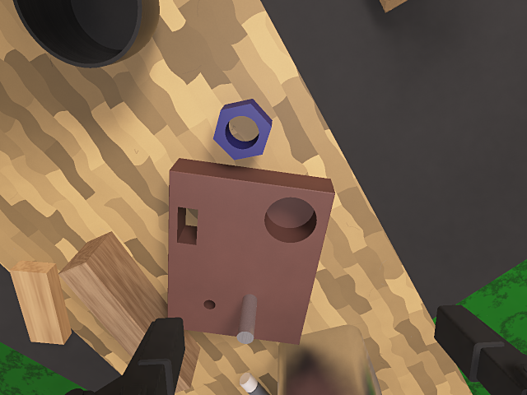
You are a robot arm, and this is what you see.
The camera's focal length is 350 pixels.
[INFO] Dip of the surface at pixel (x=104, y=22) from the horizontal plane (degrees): 0
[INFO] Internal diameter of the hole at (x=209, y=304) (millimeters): 9
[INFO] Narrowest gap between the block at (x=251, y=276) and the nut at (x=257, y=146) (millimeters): 10
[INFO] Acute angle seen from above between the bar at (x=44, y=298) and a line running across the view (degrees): 86
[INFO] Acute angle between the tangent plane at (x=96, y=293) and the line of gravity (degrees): 90
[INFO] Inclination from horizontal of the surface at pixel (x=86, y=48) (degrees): 82
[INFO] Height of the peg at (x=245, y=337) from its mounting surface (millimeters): 36
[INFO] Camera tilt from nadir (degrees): 26
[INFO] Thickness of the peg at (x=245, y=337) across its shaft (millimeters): 11
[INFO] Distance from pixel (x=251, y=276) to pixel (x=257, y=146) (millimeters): 95
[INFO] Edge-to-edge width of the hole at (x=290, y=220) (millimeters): 34
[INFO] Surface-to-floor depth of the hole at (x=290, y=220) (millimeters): 20
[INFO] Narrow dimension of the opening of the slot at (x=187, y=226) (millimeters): 13
